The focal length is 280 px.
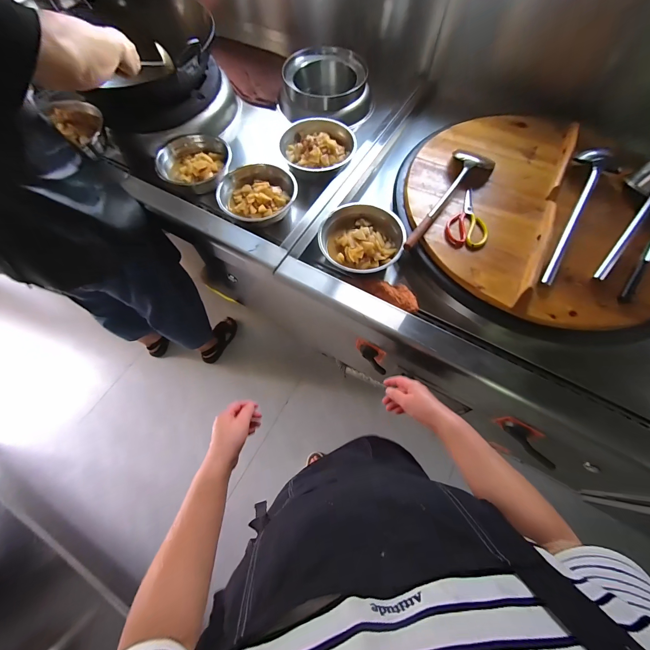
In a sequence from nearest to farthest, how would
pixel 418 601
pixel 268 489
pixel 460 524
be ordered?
pixel 418 601 → pixel 460 524 → pixel 268 489

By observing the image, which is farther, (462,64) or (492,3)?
(462,64)

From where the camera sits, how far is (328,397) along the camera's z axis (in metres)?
1.43

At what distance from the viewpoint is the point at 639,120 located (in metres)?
1.20

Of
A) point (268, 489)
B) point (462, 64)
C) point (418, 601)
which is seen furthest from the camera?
point (462, 64)

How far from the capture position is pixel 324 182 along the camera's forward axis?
969 millimetres

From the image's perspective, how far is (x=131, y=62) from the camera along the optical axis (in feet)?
2.21

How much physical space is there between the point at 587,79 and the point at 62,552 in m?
2.92

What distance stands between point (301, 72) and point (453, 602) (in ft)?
4.60

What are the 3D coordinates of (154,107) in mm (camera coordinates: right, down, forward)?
(-598, -761, 995)

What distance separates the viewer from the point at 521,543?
238 mm

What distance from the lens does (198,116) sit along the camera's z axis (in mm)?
1013

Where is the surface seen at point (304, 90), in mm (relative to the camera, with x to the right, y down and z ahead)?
(-79, -873, 1060)

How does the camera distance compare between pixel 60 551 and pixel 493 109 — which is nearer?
pixel 60 551

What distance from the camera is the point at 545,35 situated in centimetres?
134.1

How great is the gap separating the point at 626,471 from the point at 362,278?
759mm

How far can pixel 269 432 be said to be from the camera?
133.3cm

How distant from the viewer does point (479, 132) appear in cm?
90.0

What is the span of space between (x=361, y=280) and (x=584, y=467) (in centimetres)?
77.3

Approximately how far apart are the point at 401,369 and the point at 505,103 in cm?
175.1

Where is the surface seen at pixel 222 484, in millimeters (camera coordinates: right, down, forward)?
(-145, 226, 402)

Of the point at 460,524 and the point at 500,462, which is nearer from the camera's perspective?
the point at 460,524

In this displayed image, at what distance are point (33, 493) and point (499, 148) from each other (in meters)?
2.12
